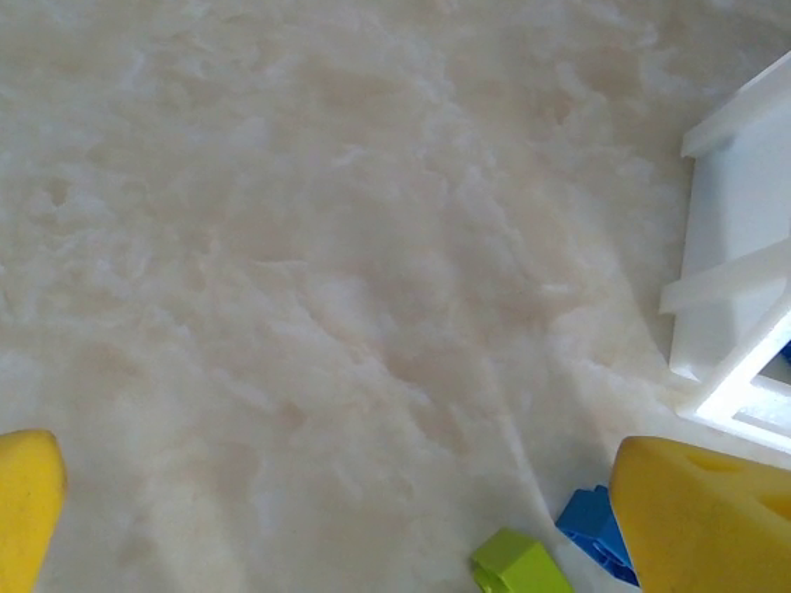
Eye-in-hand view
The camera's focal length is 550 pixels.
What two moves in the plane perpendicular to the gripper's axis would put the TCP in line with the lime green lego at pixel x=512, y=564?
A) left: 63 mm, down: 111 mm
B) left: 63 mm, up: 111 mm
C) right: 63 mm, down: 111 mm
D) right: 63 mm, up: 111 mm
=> C)
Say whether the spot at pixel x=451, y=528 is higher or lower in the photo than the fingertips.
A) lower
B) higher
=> A)
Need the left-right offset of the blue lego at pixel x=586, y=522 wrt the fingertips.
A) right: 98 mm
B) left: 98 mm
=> A)
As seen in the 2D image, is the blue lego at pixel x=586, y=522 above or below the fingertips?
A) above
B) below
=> B)
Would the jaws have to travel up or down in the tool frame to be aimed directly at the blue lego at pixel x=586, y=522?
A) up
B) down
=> B)
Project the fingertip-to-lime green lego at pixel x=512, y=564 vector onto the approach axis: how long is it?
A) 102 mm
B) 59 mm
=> B)
